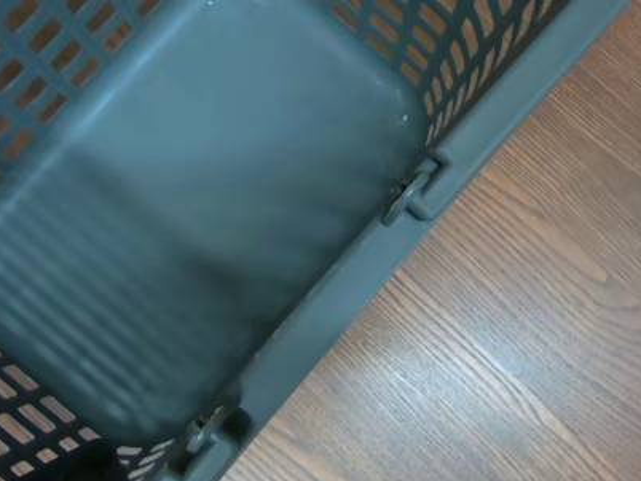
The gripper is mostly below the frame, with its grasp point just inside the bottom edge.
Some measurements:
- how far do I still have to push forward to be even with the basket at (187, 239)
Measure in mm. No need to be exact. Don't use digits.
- Three hundred thirty-three millimetres.
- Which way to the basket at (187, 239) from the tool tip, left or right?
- Left.
